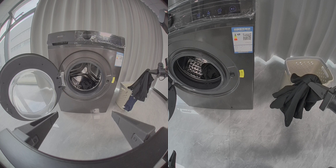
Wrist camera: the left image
what is distance of the surface at (98, 52) to the camera

The depth is 14.2 inches.

distance from the surface at (102, 130) to the dark blue cloth at (131, 105)?

About 17.7 inches.

Let me know the depth of the surface at (69, 97).

It's 21.7 inches away.

